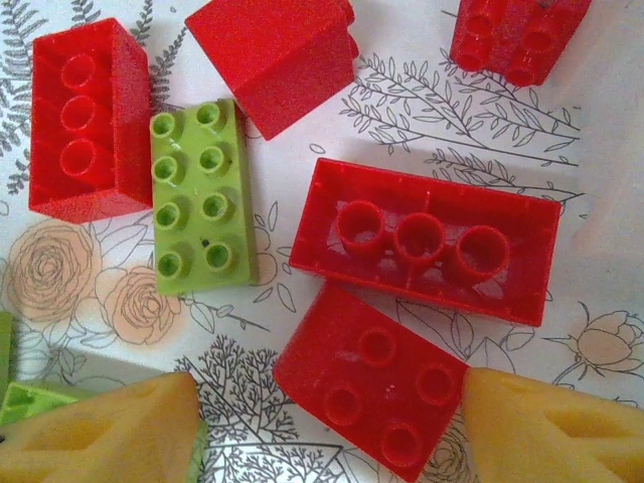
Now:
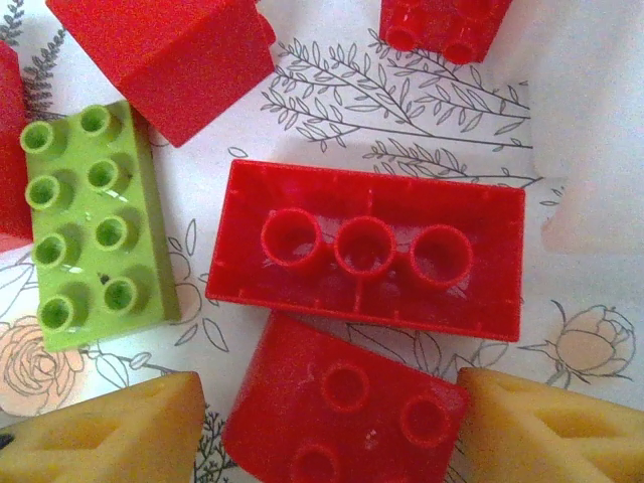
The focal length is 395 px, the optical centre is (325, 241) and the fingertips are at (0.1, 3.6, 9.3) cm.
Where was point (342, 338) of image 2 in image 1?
[379, 310]
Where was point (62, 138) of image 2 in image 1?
[180, 127]
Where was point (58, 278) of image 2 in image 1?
[172, 238]
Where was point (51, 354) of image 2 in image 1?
[157, 298]
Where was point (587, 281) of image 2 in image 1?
[614, 288]
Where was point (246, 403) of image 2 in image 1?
[295, 345]
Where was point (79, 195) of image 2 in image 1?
[190, 174]
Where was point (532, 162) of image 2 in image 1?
[576, 179]
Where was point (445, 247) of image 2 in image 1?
[486, 244]
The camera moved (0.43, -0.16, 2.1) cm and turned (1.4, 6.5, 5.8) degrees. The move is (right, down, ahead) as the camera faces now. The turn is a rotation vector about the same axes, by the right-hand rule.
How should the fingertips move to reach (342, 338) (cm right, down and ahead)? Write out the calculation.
In image 1: (379, 310)
Lens distortion: small
Without the rotation = (379, 310) rotated by (-1.4, -6.5, -5.8) degrees = (341, 316)
Parallax in y = 316 - 338 = -22 px
Pixels from centre = 316 - 241 = 75 px
Depth = (focal length * move down - pixels from centre * move ahead) / parallax = (395 * (-0.16) - 75 * 2.1) / (-22) = (-63.2 - 157.5) / (-22) = -220.7 / (-22) = 10.0 cm
Right of the camera = (x - centre x) * depth / focal length = (342 - 325) * 10.0 / 395 = 0.4 cm
Down from the camera = (y - centre y) * depth / focal length = (338 - 241) * 10.0 / 395 = 2.5 cm
Offset = (right, down, depth) - fingertips = (0.4, 2.5, 10.0) - (0.1, 3.6, 9.3) = (0.3, -1.1, 0.7) cm
Would closing now pinch that exact spot? maybe
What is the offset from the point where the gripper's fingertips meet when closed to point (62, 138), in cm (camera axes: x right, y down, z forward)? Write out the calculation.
In image 1: (180, 127)
Lens distortion: small
Without the rotation = (180, 127) rotated by (-1.4, -6.5, -5.8) degrees = (117, 150)
Parallax in x = 117 - 62 = 55 px
Pixels from centre = 117 - 325 = -208 px
Depth = (focal length * move right - pixels from centre * move ahead) / parallax = (395 * 0.43 - (-208) * 2.1) / 55 = (169.85 - (-436.8)) / 55 = 606.65 / 55 = 11.0 cm
Right of the camera = (x - centre x) * depth / focal length = (62 - 325) * 11.0 / 395 = -7.3 cm
Down from the camera = (y - centre y) * depth / focal length = (138 - 241) * 11.0 / 395 = -2.9 cm
Offset = (right, down, depth) - fingertips = (-7.3, -2.9, 11.0) - (0.1, 3.6, 9.3) = (-7.4, -6.5, 1.7) cm
Would closing now pinch that exact spot? no
